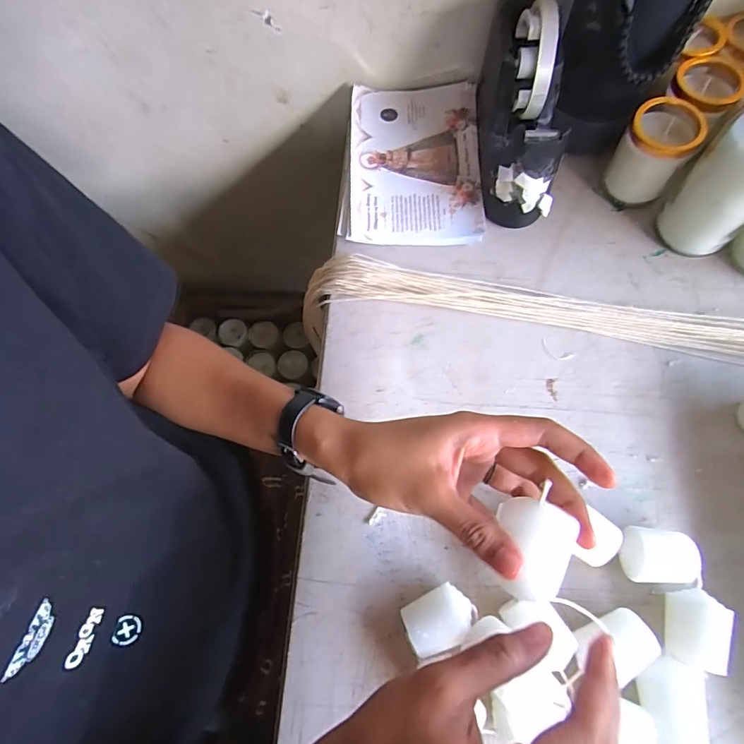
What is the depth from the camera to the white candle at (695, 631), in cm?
31.9
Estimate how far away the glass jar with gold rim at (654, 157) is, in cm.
43.2
